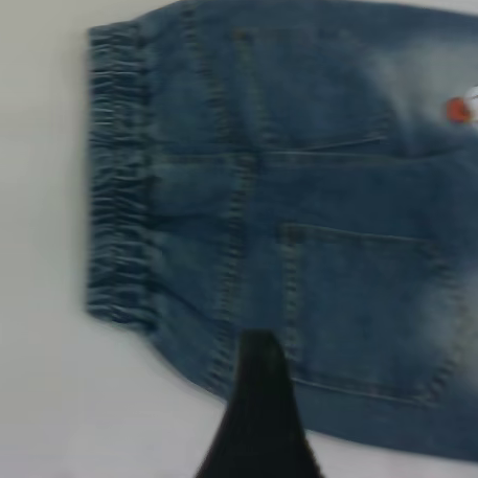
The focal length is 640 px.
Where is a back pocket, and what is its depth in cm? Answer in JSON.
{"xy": [377, 320], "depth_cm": 45.7}
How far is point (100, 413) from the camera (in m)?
0.409
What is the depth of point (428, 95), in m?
0.548
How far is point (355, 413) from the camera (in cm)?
43.4
